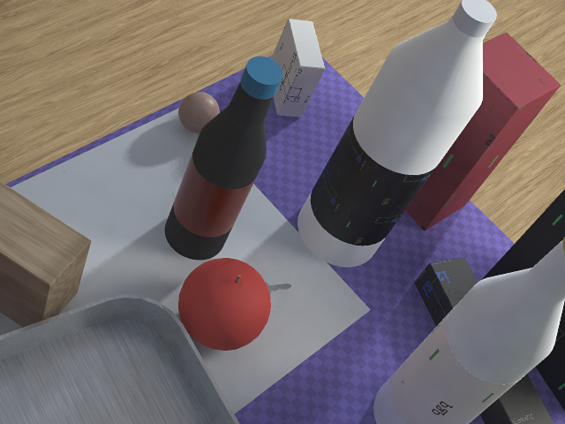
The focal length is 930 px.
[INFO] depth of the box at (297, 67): 973 millimetres
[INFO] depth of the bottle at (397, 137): 781 millimetres
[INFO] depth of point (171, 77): 2332 millimetres
